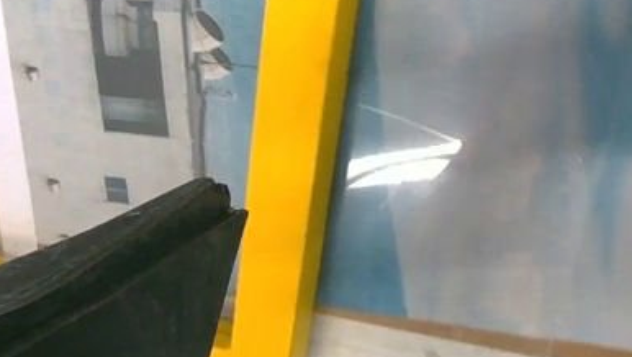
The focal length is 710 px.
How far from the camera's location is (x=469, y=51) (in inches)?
7.89

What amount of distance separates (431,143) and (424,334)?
72 millimetres

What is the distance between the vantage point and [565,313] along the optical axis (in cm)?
22.4

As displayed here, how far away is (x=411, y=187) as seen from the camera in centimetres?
22.4

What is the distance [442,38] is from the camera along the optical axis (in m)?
0.201

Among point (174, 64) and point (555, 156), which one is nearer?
point (555, 156)

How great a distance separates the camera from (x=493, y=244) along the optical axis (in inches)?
8.74

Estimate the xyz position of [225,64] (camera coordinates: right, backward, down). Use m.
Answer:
(-0.027, -0.228, -0.036)

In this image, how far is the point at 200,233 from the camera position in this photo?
0.137 m

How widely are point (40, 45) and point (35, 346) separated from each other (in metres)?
0.179

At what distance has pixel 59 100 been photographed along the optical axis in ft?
0.837

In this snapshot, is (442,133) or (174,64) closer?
(442,133)

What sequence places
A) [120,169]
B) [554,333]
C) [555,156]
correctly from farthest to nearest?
[120,169]
[554,333]
[555,156]

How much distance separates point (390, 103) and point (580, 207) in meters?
0.066

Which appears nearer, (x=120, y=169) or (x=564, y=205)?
(x=564, y=205)

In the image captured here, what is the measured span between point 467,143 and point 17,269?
0.138m

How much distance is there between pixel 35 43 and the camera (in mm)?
250

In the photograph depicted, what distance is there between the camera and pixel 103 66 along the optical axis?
0.243 metres

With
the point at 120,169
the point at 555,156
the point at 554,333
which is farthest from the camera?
the point at 120,169

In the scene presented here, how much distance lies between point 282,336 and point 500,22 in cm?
12.1

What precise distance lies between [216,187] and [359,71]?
82 mm

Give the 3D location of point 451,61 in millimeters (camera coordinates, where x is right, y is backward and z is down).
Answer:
(40, -203, -34)

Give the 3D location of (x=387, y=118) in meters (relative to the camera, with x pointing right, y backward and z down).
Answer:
(0.022, -0.217, -0.018)
